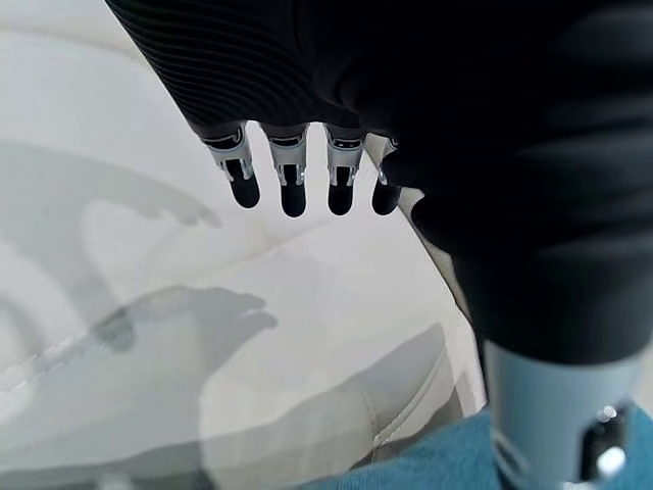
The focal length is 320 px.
the spot at (97, 273) depth (centimeters): 19.8
depth separation the spot at (156, 66) to the spot at (68, 419) (centimeters): 8.3
camera range to the spot at (66, 281) (centimeters): 18.8
the spot at (492, 385) compared to the spot at (410, 291), nearer: spot at (492, 385)
the spot at (97, 273) → the spot at (410, 291) length (centimeters): 30.4
